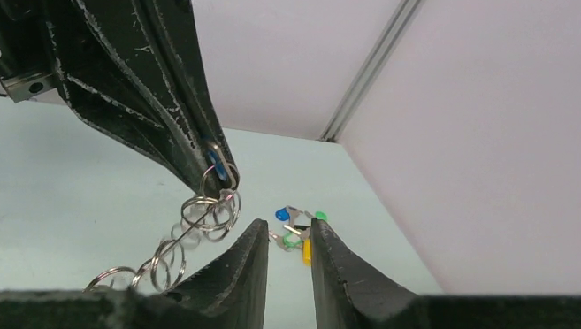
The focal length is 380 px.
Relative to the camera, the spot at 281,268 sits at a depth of 55.3 centimeters.
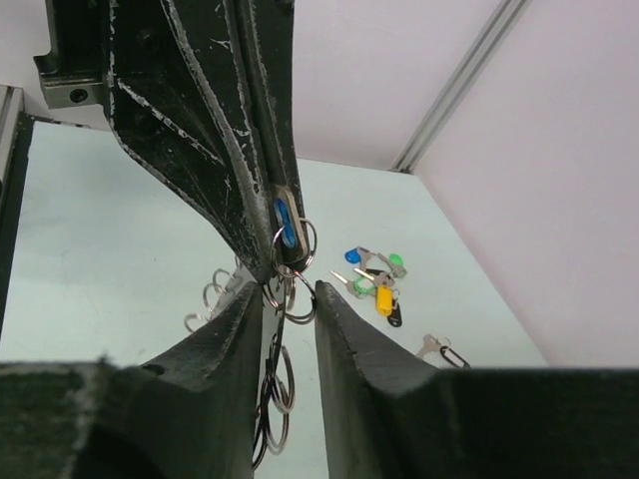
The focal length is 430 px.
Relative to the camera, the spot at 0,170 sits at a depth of 48.5 centimeters.
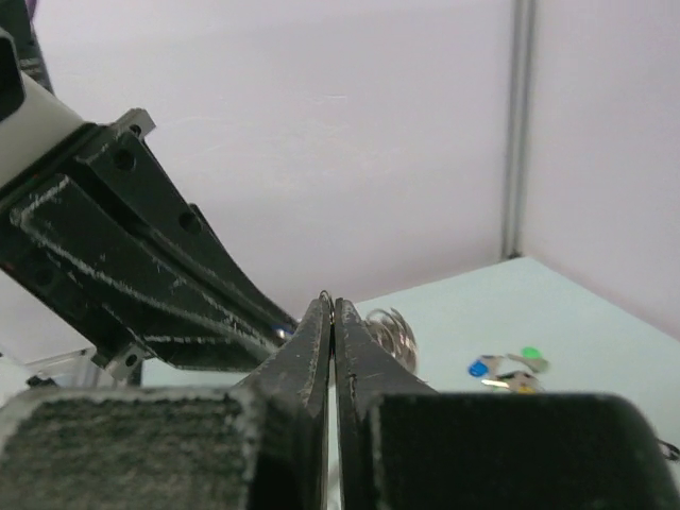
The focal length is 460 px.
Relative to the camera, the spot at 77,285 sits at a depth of 17.1 centimeters.
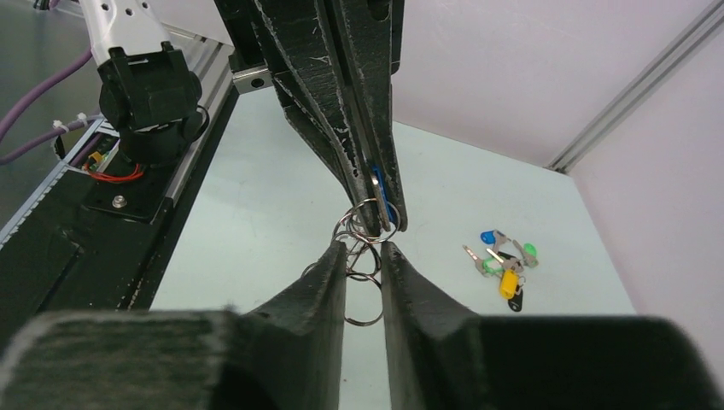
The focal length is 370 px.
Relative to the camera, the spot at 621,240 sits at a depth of 66.6 centimeters.
